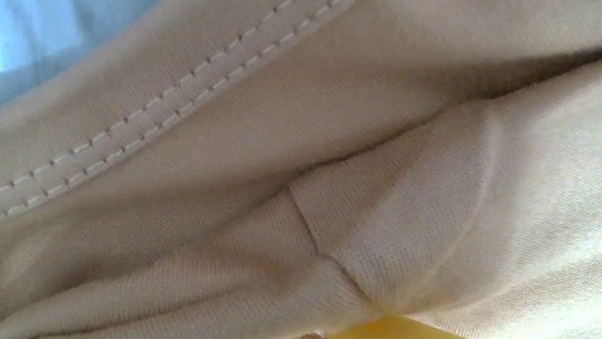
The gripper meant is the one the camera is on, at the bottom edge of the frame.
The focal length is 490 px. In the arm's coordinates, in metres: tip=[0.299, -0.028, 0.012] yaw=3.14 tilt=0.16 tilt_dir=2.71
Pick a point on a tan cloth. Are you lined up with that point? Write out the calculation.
Tan cloth: at (390, 109)
Spot straight below the gripper: (271, 326)
Error right in the image ≈ 0.018 m
Error up in the image ≈ 0.045 m
Image right, in the arm's axes = (cos(yaw), sin(yaw)) = (cos(3.14), sin(3.14)) = (-1.000, 0.002)
Image up, in the arm's axes = (-sin(yaw), cos(yaw)) = (-0.002, -1.000)
Move = error right × image right + error up × image up = 0.018 × (-1.000, 0.002) + 0.045 × (-0.002, -1.000) = (-0.018, -0.045) m
New position = tip + move = (0.299, -0.028) + (-0.018, -0.045) = (0.281, -0.073) m
Length of the move = √((-0.018)² + (-0.045)²) = 0.048 m
Lined up (within 0.02 m)? 0.048 ≥ 0.02, so no
